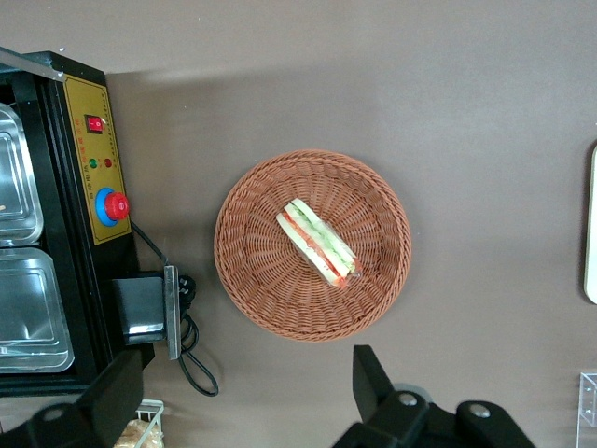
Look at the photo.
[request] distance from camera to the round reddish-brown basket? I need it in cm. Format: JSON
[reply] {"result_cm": 59.5}
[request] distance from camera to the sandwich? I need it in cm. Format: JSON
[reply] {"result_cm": 50.1}
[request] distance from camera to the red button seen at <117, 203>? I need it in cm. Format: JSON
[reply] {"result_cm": 52.8}
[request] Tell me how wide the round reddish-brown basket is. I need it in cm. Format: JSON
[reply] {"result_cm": 29.0}
